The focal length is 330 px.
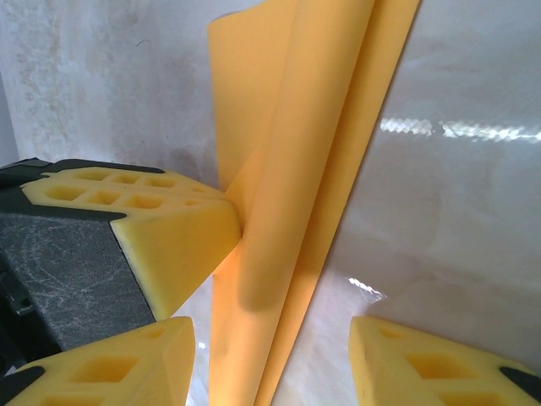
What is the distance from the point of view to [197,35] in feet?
0.396

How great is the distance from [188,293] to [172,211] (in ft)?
0.081

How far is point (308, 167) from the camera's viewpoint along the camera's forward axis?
8.3 cm

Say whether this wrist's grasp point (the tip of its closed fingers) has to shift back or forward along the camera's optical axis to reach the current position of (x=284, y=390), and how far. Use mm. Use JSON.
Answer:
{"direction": "forward", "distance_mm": 33}

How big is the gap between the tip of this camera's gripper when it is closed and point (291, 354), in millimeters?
32

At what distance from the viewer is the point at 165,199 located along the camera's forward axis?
0.341ft

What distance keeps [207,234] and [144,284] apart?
23mm

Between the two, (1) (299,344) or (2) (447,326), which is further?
(1) (299,344)

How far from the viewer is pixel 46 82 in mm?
292

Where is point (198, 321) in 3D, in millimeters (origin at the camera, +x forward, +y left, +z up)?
(167, 37, -58)

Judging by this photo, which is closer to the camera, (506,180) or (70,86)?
(506,180)

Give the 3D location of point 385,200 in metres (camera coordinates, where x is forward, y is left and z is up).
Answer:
(0.081, -0.028, 0.002)

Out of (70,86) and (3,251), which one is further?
(70,86)

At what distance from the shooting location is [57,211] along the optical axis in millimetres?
86

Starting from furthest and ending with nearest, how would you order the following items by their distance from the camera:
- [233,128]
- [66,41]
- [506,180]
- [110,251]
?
[66,41], [233,128], [110,251], [506,180]

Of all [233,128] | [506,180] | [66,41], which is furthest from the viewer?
[66,41]

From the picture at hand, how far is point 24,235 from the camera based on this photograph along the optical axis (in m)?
0.084

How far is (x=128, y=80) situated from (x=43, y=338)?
12.8cm

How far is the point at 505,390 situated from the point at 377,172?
4.9cm

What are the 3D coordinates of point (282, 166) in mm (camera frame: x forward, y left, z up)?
(84, -3, 10)

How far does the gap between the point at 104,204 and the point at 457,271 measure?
0.097 meters

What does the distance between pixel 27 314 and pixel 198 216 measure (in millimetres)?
54

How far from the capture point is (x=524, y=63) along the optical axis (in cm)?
5.7

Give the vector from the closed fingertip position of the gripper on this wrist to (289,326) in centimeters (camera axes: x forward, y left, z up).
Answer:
(1.8, -0.6, -0.5)

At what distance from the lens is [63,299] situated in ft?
0.291

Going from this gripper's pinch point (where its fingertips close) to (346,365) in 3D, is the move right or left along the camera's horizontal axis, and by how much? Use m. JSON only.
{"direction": "right", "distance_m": 0.022}

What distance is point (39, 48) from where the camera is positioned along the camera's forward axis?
0.286m
